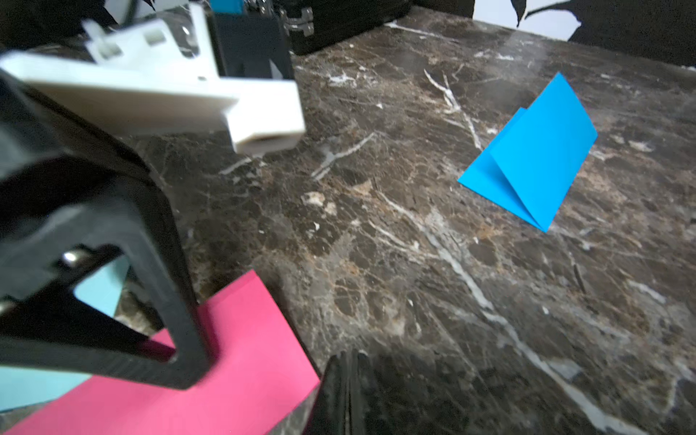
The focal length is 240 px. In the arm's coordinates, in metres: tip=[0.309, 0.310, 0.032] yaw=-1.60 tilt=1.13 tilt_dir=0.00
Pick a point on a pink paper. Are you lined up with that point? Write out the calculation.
Pink paper: pixel (259, 379)
Going straight down, the gripper lands at: (346, 362)
Gap right in the image ≈ -0.038 m
Gap up in the image ≈ -0.003 m
Image right, in the arm's axes = (cos(yaw), sin(yaw)) = (cos(-1.60), sin(-1.60)) = (-0.029, -1.000)
Image up, in the arm's axes = (-sin(yaw), cos(yaw)) = (1.000, -0.029)
Move = gap right × image right + gap up × image up = -0.038 × (-0.029, -1.000) + (-0.003) × (1.000, -0.029) = (-0.002, 0.038) m
Goal = tip + move = (0.309, 0.310) + (-0.002, 0.038) = (0.307, 0.348) m
Length of the move = √((-0.002)² + 0.038²) = 0.038 m
Lined up (within 0.02 m)? 0.038 ≥ 0.02, so no
